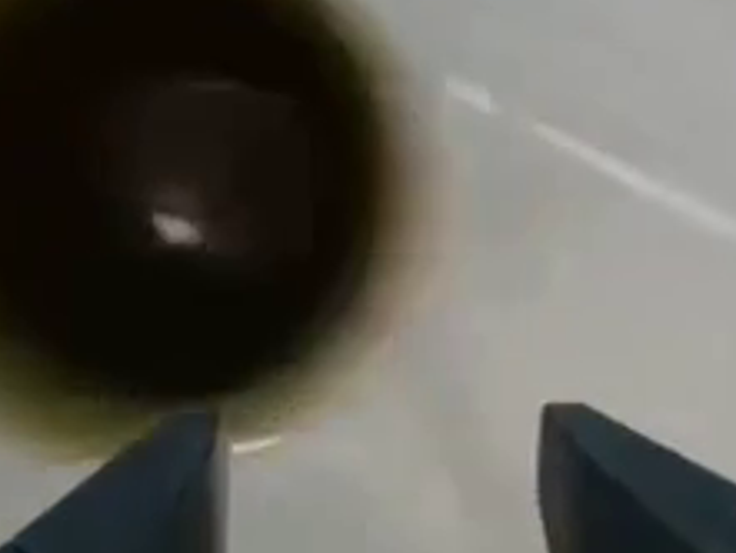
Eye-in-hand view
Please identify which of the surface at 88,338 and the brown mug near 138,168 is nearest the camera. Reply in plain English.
Out of the surface at 88,338 and the brown mug near 138,168, closest to the camera is the surface at 88,338.
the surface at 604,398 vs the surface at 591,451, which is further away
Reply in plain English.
Of the surface at 604,398 and the surface at 591,451, the one sitting further away is the surface at 604,398.
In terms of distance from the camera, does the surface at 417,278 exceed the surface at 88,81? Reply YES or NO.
YES
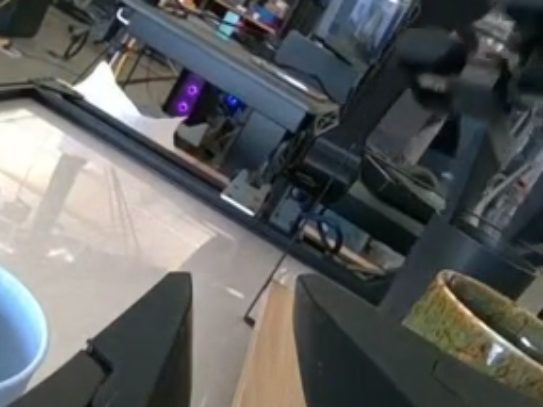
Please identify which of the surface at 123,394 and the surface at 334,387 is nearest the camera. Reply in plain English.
Out of the surface at 123,394 and the surface at 334,387, closest to the camera is the surface at 123,394.
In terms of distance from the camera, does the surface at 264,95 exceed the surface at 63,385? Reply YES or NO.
YES
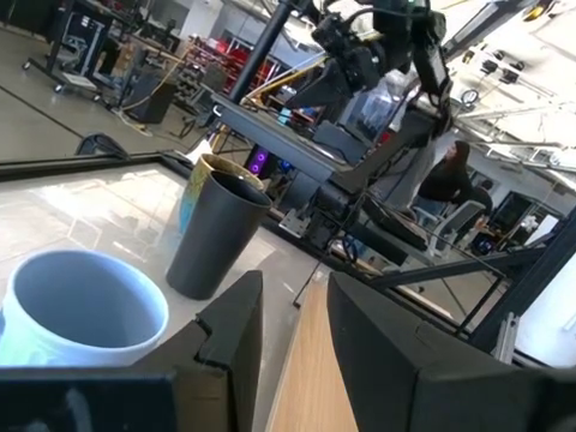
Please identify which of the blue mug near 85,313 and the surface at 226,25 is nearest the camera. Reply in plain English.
Out of the blue mug near 85,313 and the surface at 226,25, closest to the camera is the blue mug near 85,313.
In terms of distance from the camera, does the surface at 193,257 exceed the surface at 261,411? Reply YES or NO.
YES
